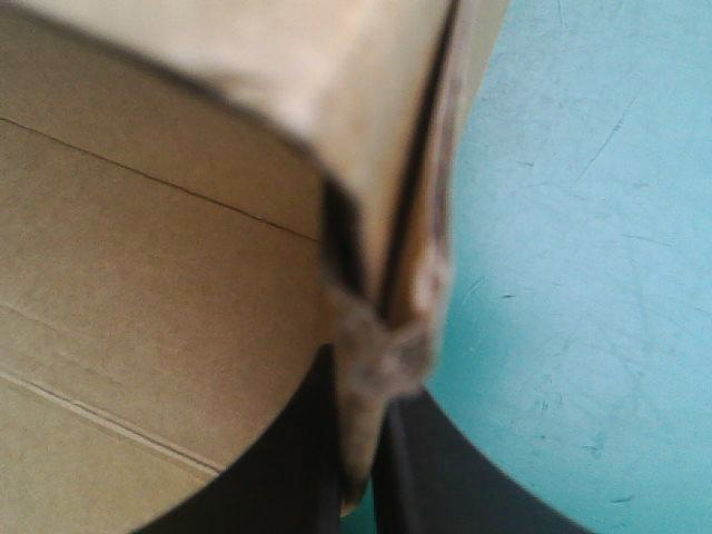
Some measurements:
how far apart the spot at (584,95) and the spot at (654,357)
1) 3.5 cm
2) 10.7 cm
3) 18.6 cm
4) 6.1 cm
2
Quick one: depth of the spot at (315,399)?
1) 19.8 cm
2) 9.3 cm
2
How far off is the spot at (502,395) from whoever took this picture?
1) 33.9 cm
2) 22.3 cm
2
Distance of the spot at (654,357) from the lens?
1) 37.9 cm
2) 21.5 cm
2
